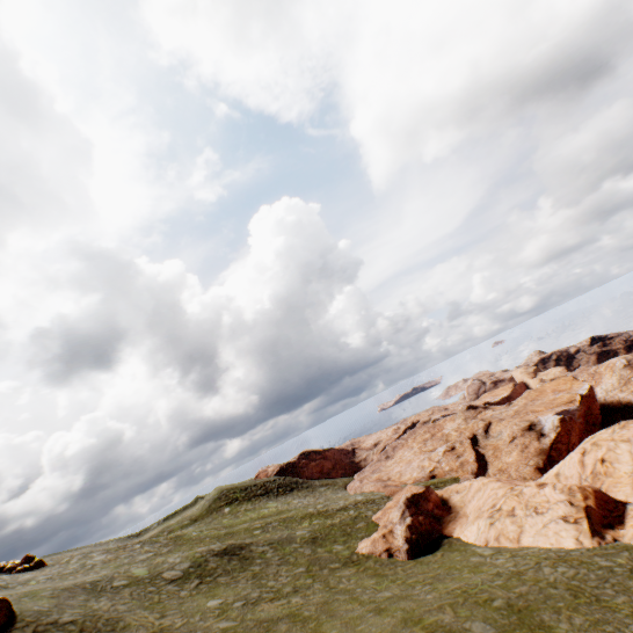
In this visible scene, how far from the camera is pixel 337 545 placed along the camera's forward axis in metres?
29.6

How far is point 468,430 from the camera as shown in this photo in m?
55.7

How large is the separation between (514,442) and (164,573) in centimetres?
4024

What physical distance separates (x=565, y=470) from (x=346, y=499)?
2503cm

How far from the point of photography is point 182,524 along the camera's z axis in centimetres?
5522

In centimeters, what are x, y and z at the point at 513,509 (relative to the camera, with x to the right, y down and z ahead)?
(1364, 1364, 2628)

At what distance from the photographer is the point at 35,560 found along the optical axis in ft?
109

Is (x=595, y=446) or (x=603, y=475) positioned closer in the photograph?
(x=603, y=475)

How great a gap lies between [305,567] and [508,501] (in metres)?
15.5

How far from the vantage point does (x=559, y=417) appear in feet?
142

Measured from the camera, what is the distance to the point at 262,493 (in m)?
59.5

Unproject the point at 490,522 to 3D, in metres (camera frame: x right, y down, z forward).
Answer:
(12.16, 14.60, 26.28)

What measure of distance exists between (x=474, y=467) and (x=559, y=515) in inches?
950

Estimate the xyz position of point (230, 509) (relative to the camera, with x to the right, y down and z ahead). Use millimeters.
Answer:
(-13439, 29980, 55242)

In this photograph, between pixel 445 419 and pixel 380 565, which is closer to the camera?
pixel 380 565

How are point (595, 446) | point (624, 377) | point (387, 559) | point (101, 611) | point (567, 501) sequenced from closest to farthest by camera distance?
point (101, 611) < point (567, 501) < point (387, 559) < point (595, 446) < point (624, 377)

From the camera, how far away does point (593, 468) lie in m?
28.4

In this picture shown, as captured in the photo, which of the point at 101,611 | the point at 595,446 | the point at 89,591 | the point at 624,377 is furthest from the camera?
the point at 624,377

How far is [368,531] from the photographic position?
32.3m

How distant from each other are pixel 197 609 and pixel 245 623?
147 inches

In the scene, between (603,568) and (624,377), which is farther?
(624,377)

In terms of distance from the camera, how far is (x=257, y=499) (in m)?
57.7

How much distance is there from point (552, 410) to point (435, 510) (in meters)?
24.6
